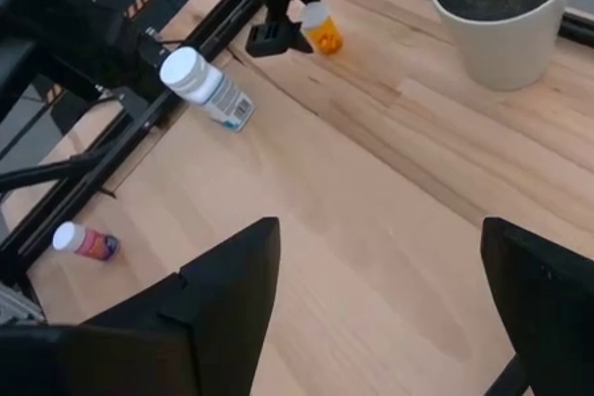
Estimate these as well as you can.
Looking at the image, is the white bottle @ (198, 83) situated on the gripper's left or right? Left.
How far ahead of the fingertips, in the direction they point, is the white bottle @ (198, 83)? Approximately 27.9 centimeters.
